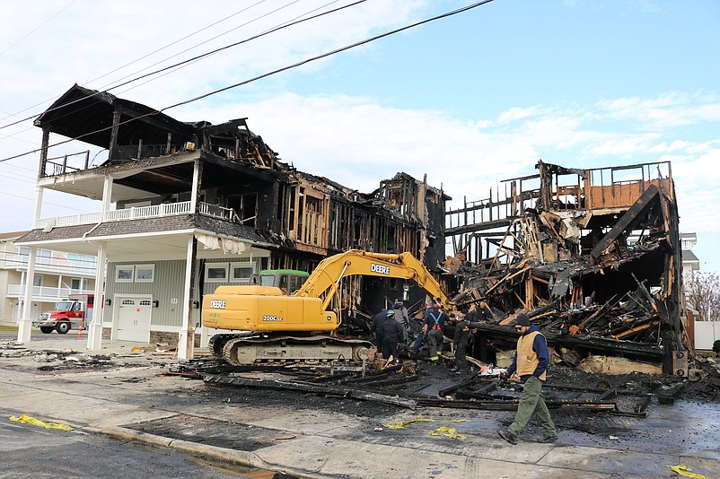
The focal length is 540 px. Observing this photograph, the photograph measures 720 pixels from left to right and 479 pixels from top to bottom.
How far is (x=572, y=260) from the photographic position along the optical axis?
19750mm

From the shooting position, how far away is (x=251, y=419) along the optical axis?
877 cm

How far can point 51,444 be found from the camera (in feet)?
23.0

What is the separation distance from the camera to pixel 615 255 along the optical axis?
1867 centimetres

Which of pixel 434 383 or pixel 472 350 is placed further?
pixel 472 350

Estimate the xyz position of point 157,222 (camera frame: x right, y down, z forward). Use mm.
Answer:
(-7337, -602, 19531)

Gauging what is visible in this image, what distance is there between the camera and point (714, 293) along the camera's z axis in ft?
158

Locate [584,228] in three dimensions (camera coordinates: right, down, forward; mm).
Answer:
(10015, -500, 24000)

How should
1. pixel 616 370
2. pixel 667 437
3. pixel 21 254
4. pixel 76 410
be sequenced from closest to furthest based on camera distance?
pixel 667 437, pixel 76 410, pixel 616 370, pixel 21 254

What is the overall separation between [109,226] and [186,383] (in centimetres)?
1069

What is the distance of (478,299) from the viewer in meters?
20.7

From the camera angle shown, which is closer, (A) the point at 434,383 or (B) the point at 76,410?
(B) the point at 76,410

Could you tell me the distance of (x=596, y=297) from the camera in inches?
873

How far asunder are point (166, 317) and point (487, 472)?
845 inches

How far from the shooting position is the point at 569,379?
1364cm

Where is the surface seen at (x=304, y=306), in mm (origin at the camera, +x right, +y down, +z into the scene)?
(-1506, 1825, 14703)

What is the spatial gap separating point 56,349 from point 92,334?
153 centimetres

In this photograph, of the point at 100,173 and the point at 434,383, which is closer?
the point at 434,383

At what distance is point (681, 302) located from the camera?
2288 centimetres

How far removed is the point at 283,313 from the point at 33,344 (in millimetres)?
15691

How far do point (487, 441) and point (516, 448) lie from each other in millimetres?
436

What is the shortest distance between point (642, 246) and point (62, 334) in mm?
35283

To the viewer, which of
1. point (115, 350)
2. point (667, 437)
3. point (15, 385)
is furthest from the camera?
point (115, 350)
